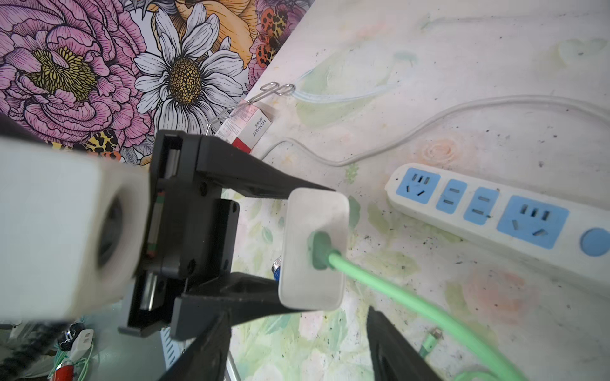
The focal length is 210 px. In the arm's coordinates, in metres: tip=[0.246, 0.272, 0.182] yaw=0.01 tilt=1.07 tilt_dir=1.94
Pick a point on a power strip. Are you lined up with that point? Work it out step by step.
Power strip: at (549, 232)
Spot straight below the gripper: (391, 324)
Offset right in the picture ≈ 0.137 m
Offset up in the picture ≈ 0.061 m
Picture right, in the arm's axes = (cos(yaw), sin(yaw)) = (cos(0.01), sin(0.01)) = (1.000, 0.010)
Picture up, in the arm's axes = (-sin(yaw), cos(yaw)) = (-0.010, 1.000)
Move = offset right × picture right + offset up × picture up = 0.137 × (1.000, 0.010) + 0.061 × (-0.010, 1.000) = (0.136, 0.062) m
Target = tip + move = (0.246, 0.272) + (0.136, 0.062) = (0.382, 0.334) m
Distance to move = √(0.136² + 0.062²) = 0.149 m
Lined up (within 0.02 m)? 0.149 ≥ 0.02, so no
